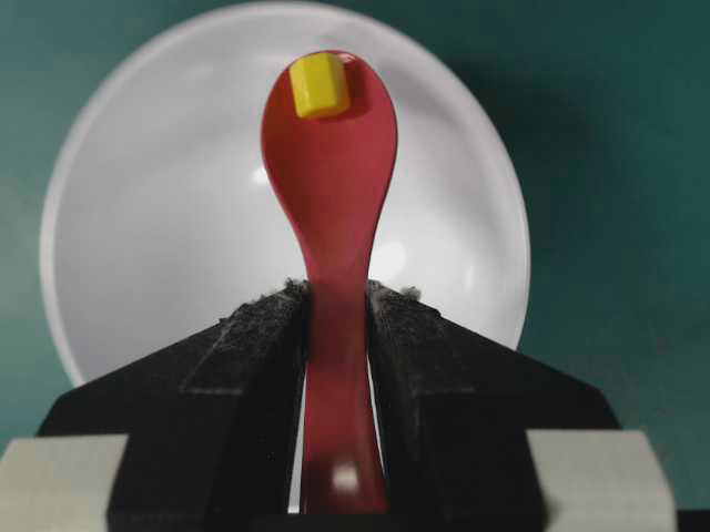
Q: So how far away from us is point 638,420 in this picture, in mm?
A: 262
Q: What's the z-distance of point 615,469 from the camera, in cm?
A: 7.6
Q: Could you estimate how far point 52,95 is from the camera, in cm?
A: 30.0
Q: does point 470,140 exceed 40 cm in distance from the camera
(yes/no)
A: no
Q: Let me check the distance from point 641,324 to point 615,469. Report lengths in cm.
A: 20.1
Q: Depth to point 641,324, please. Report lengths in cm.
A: 26.2
